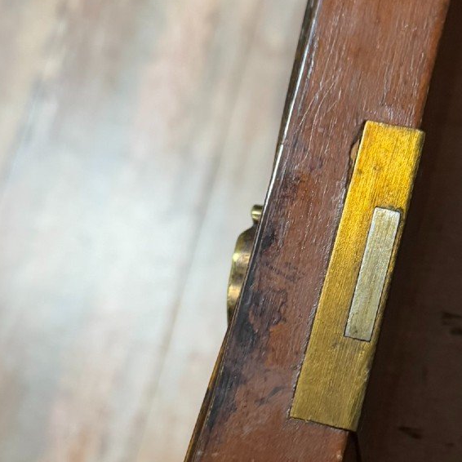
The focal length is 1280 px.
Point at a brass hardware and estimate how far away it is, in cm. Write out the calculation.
Pixel: (358, 277)
Endpoints: (323, 424), (394, 126)
Span in the image = √((394 − 323)² + (424 − 126)²) = 306 px
Actual span ≈ 6.2 cm
Distance = focal length × actual span ÷ span in the image = 1280 × 6.2 ÷ 306 = 25.9 cm
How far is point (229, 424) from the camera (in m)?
0.257
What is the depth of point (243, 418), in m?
0.257
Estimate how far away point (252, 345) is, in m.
0.260
